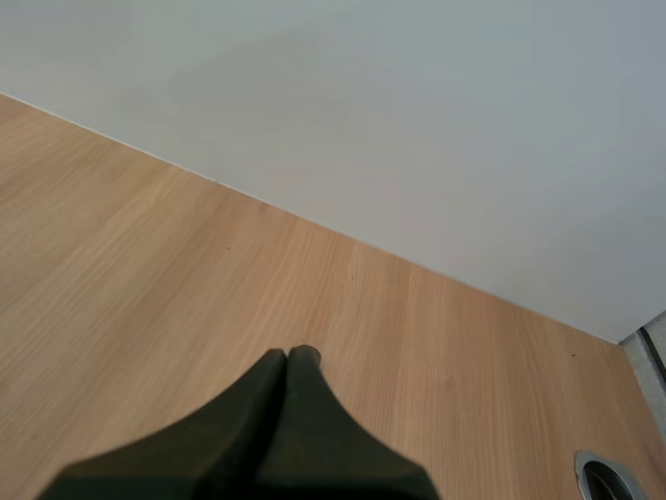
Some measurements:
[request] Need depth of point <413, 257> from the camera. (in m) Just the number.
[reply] 0.548
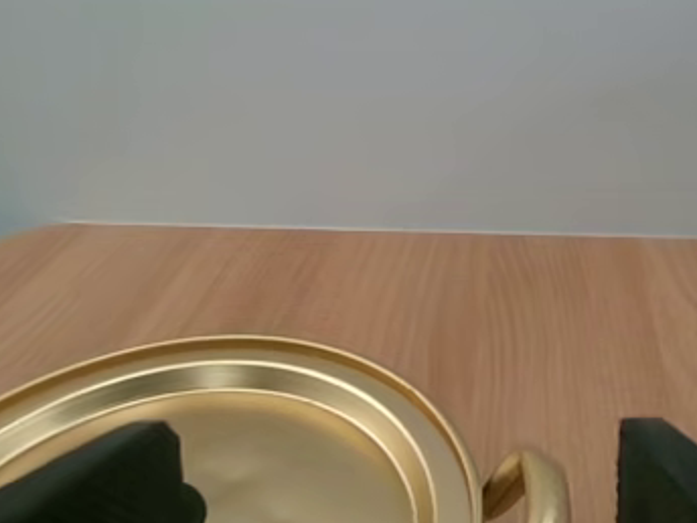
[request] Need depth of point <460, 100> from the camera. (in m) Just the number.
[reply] 0.459
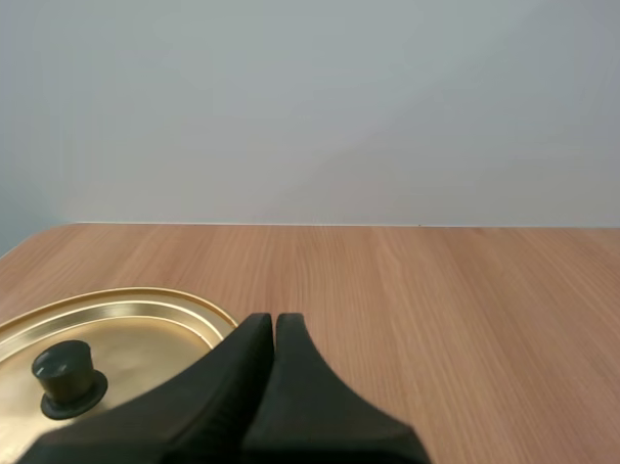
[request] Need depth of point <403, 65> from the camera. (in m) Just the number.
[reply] 0.410
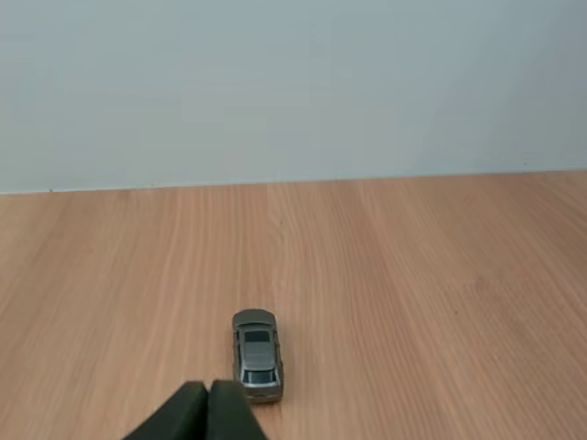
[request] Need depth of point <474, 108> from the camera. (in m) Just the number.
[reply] 0.470
